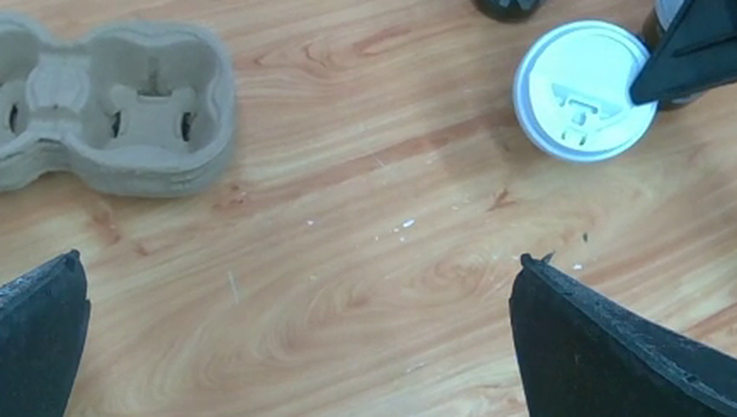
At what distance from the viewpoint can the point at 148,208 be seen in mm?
494

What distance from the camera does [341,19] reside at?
23.38 inches

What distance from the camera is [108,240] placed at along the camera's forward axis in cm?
47.9

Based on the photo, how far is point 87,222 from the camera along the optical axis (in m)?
0.48

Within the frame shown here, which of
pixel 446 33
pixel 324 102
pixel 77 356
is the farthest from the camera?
pixel 446 33

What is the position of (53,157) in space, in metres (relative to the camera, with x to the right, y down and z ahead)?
(-0.193, -0.031, 0.434)

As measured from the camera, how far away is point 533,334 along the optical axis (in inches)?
5.51

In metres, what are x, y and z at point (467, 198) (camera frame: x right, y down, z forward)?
(0.071, -0.008, 0.548)

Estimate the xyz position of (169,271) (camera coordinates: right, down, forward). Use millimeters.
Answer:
(-132, 42, 479)

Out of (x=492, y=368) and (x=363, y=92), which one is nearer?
(x=492, y=368)

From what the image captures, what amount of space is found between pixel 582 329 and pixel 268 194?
0.41 meters

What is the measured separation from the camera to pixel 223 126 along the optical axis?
44.0 centimetres

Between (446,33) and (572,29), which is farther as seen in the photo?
(446,33)

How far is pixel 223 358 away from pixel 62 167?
0.516 ft

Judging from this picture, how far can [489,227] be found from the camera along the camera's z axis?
21.34 inches

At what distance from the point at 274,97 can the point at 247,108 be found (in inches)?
0.90

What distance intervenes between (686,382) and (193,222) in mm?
436

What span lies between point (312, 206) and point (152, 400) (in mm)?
169

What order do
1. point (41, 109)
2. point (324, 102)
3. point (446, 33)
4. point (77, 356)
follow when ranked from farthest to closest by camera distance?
point (446, 33)
point (324, 102)
point (41, 109)
point (77, 356)

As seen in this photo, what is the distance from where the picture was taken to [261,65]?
561 mm

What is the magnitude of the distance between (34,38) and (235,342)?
230mm

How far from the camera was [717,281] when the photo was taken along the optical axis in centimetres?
56.1

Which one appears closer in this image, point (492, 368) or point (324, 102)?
point (492, 368)
